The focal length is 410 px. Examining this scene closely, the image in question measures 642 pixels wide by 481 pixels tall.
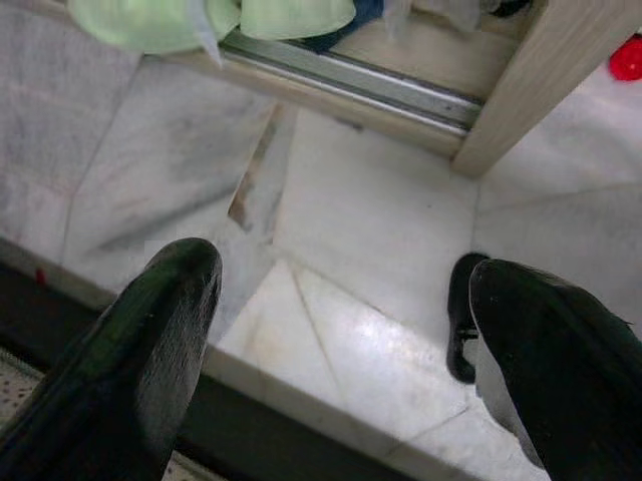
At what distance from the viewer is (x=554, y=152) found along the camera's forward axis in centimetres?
59.3

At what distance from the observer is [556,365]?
0.07m

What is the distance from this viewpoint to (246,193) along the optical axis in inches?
26.56

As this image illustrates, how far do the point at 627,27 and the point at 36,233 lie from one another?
0.89m

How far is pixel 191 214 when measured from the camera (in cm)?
69.9

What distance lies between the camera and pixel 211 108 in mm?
704

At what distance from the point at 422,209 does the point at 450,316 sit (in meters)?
0.16

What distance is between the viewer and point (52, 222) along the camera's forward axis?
2.460ft

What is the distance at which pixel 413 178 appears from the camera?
0.62 m

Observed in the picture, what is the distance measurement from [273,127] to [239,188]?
0.12 meters

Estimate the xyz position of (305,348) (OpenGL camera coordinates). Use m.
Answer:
(-0.028, -0.174, -0.657)

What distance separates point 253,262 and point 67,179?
0.39 metres

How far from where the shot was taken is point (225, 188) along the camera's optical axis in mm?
692

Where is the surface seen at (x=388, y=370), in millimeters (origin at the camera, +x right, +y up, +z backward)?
(101, -200, -627)

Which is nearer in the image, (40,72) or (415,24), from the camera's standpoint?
(415,24)

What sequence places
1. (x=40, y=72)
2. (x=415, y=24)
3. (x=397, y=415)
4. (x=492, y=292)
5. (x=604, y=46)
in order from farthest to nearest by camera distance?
(x=40, y=72), (x=397, y=415), (x=415, y=24), (x=604, y=46), (x=492, y=292)

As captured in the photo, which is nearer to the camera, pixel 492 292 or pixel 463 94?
pixel 492 292

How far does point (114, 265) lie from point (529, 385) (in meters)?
0.77

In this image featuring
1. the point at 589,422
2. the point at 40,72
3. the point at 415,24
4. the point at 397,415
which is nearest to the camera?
the point at 589,422

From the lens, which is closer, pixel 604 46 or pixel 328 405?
pixel 604 46

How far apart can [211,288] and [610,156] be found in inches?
26.37

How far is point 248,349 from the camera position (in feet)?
2.20

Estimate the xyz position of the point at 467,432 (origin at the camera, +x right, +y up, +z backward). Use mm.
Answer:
(214, -284, -600)
